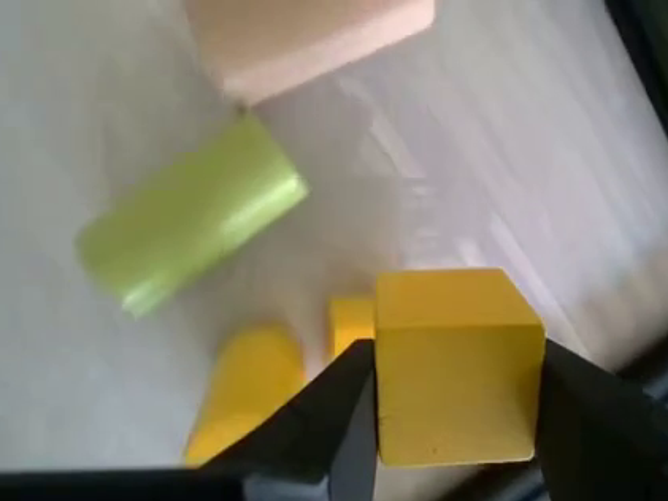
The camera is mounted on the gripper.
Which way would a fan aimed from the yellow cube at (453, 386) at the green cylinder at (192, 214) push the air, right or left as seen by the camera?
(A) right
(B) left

B

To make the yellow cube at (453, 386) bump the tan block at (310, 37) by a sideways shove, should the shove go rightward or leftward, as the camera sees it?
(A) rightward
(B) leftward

B

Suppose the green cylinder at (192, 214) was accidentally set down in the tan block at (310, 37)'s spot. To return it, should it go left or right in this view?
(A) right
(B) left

B

